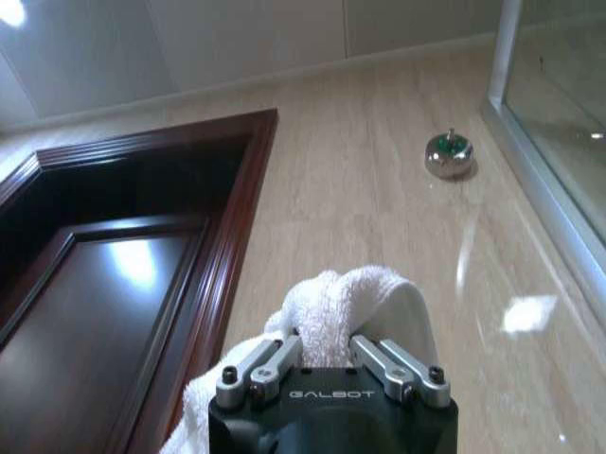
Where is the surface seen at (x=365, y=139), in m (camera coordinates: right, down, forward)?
(0.157, -0.185, 0.799)

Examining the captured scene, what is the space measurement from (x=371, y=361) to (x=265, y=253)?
1.571 feet

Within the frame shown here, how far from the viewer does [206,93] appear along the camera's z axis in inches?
46.37

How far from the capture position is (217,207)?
92.0 centimetres

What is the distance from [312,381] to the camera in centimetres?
13.4

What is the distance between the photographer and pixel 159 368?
608 mm

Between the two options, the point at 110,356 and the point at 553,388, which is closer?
the point at 553,388

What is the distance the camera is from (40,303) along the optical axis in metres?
0.800

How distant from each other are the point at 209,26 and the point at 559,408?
3.866 ft

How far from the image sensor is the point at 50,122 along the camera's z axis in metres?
1.319

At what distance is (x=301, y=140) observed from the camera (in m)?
0.850

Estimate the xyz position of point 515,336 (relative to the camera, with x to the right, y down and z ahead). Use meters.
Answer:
(0.297, 0.108, 0.428)

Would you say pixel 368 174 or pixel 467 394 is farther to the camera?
pixel 368 174

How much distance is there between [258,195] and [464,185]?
44.9 cm

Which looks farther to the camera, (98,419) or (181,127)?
(181,127)

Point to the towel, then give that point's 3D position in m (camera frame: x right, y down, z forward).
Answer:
(346, 302), at (0.023, 0.029, 0.174)

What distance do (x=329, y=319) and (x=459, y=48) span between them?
43.28 inches

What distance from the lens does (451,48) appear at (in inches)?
40.22
